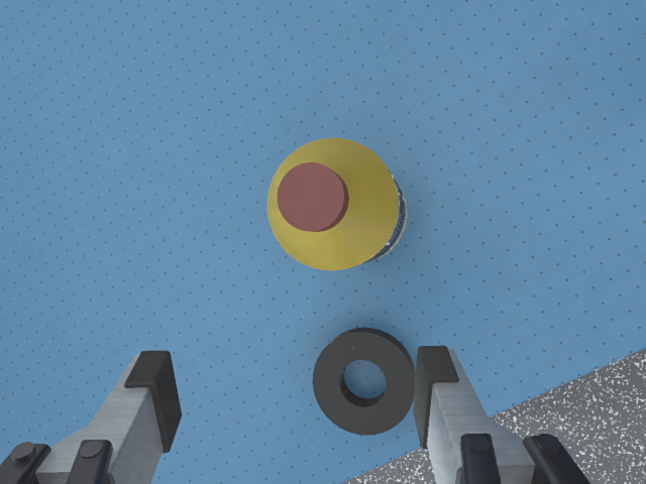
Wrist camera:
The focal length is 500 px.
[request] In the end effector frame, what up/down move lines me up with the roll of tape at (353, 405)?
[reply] down by 5.6 in
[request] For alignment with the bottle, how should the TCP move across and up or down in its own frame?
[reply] right by 0.5 in, up by 1.0 in
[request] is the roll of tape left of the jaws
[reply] no
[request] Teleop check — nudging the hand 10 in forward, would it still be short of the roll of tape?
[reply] no
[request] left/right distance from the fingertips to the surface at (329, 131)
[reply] right by 0.5 in
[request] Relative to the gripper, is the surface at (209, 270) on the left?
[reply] yes
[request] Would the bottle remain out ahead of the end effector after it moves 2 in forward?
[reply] yes
